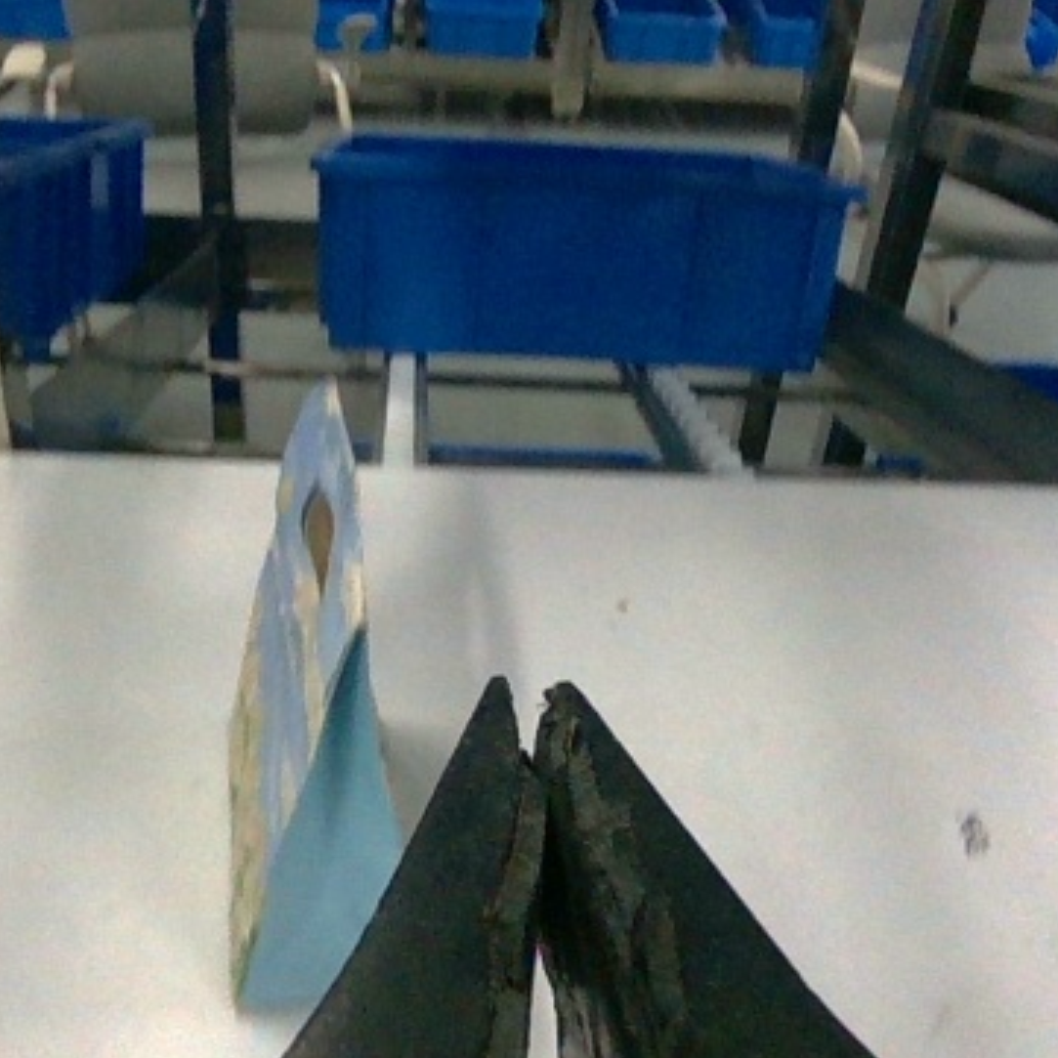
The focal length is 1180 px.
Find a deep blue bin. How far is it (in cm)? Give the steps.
Pixel: (464, 244)
Endpoints: (320, 238), (832, 263)
Apparent span = √((832 − 320)² + (263 − 238)²) = 513 px
Real span ≈ 43.6 cm
Distance from the camera = focal length × real span / apparent span = 1180 × 43.6 / 513 = 100.3 cm
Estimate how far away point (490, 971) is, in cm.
6.8
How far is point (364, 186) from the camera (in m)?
0.981
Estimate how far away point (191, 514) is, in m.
0.593
